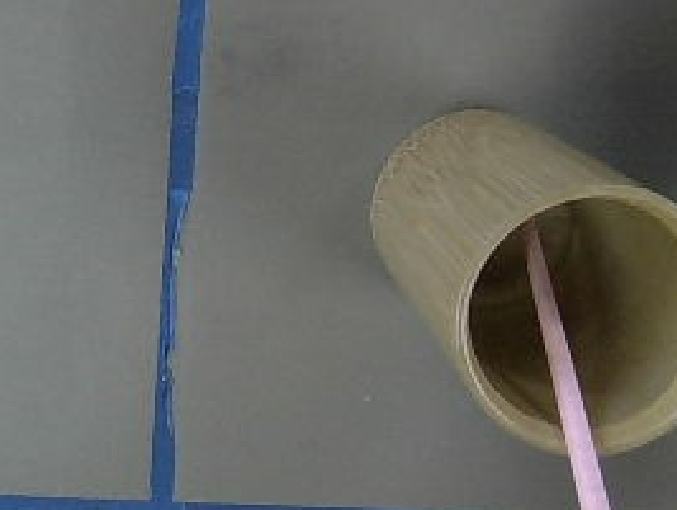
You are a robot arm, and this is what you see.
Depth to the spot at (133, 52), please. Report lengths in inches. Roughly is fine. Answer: ~17 inches
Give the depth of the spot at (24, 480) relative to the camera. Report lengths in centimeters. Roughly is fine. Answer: ~48 centimeters
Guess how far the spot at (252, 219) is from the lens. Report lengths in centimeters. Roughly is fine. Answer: ~47 centimeters
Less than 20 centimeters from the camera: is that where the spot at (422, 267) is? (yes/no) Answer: No
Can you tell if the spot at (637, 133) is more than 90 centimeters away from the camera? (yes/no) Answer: No
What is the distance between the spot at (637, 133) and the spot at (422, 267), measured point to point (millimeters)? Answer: ~134 millimeters
